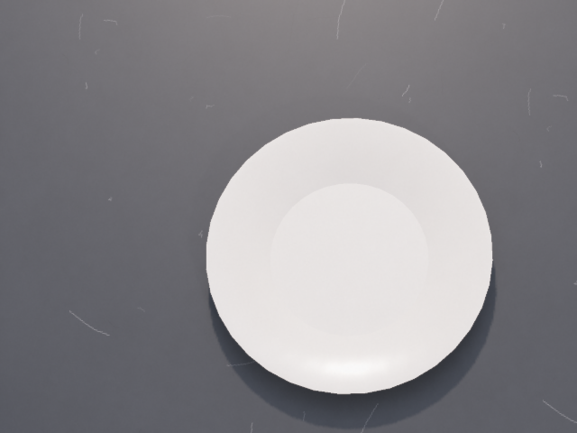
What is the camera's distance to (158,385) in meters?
0.89

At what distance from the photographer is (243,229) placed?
2.949 feet

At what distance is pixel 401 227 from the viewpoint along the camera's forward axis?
90.1 centimetres

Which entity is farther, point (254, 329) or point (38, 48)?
point (38, 48)

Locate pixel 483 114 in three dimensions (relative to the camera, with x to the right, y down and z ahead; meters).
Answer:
(0.106, -0.056, 0.921)

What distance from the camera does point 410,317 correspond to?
884 mm

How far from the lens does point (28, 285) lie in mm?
909

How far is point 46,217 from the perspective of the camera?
0.92 meters

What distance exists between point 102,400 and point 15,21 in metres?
0.22

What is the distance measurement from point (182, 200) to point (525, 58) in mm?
203

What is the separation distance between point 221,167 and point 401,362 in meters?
0.15

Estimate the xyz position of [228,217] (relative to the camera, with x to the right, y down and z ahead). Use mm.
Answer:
(-32, 1, 898)

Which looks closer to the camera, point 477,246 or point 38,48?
point 477,246

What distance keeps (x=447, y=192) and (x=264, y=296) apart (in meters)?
0.11

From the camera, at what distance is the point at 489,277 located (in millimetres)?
878

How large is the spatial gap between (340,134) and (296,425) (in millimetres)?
157

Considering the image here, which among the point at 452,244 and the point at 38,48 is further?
the point at 38,48

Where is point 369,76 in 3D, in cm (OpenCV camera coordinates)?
(4.4, -7.7, 93.2)

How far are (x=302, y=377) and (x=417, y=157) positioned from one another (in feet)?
0.44

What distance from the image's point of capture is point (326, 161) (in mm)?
908

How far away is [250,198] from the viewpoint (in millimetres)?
903
